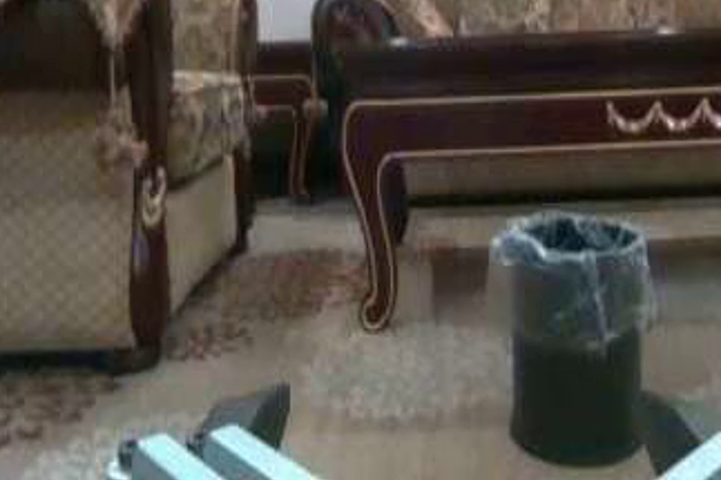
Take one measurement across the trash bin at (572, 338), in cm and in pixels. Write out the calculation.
True size ≈ 20.5 cm
Opposite edges: (512, 346), (642, 329)
Size in the image = sqrt((642 - 512)^2 + (346 - 329)^2) = 131 px
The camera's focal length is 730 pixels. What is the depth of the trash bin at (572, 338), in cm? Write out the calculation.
Depth = focal length * true size / size in the image = 730 * 20.5 / 131 = 114.2 cm
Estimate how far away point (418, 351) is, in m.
1.579
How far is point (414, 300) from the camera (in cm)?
188.3
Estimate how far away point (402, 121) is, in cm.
164.8
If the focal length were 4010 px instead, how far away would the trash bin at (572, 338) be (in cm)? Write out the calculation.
Depth = focal length * true size / size in the image = 4010 * 20.5 / 131 = 627.5 cm
